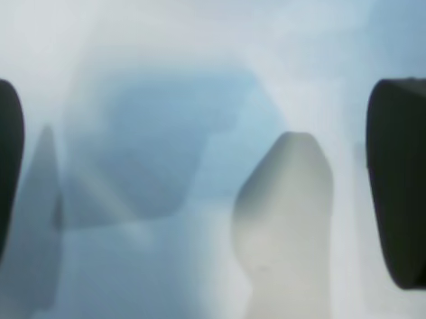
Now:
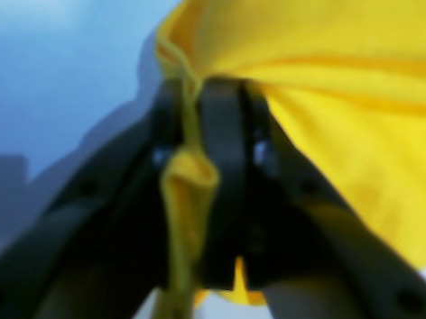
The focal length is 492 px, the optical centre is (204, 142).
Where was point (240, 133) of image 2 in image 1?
moved
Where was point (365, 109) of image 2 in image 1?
out of view
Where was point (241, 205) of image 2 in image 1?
moved
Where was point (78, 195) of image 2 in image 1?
on the gripper
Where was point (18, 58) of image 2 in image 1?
out of view
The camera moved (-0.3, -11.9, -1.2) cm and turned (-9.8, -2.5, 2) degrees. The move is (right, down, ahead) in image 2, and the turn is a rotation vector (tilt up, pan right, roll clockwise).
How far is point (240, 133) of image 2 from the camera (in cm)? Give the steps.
Match in image 1: it moved, so can't triangulate
Depth by eye ≈ 9.8 cm
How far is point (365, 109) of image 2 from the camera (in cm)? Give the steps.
Match in image 1: out of view, so can't triangulate
Depth by eye ≈ 13.4 cm
